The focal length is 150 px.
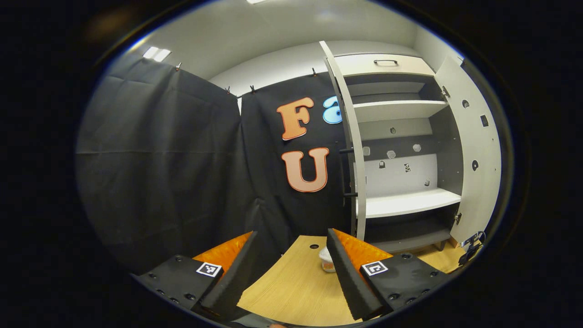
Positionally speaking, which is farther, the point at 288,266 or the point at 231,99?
the point at 231,99

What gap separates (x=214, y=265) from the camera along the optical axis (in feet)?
0.217

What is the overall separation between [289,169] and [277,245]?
0.719 meters

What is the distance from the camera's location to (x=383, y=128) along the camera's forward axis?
0.642 meters

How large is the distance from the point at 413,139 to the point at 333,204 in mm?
684

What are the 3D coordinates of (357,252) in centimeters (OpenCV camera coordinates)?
(5.0, 7.7, 8.7)

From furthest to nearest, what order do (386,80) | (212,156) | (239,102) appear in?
(239,102) > (212,156) > (386,80)

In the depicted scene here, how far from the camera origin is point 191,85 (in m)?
0.632

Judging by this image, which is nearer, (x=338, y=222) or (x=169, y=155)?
(x=169, y=155)

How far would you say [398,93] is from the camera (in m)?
0.574

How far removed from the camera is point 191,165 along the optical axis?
63.1cm

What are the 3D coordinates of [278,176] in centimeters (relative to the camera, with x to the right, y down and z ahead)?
(-11.2, 8.6, 104.1)

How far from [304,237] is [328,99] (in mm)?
1116

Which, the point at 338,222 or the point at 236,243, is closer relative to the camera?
the point at 236,243

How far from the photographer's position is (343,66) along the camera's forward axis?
1.552 ft

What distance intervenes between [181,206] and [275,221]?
680 millimetres

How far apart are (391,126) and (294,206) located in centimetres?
86.3

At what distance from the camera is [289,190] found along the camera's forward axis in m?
1.017

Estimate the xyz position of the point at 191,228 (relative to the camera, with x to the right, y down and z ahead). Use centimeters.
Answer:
(-51.3, 35.6, 53.6)

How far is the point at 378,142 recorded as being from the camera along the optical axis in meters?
0.660

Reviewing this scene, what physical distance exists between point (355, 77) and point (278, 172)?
2.726 ft

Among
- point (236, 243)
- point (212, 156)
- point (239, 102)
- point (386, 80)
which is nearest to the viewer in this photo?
point (236, 243)

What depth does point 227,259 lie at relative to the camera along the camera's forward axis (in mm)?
78
